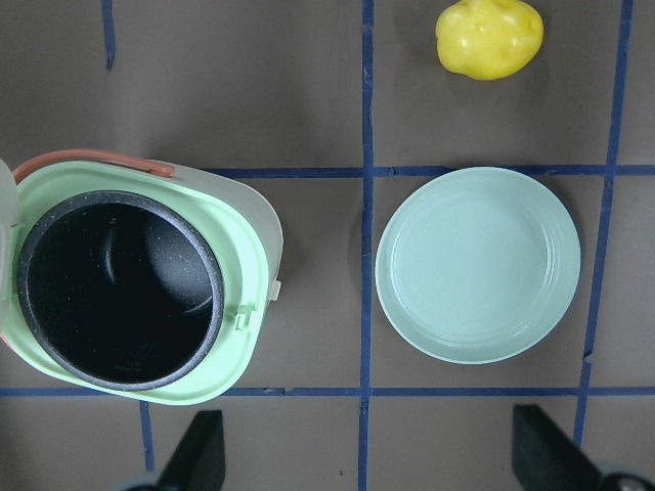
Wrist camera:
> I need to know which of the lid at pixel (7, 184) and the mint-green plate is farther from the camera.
the mint-green plate
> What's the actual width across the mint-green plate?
8.0 inches
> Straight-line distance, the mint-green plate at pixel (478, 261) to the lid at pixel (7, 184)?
15.9 inches
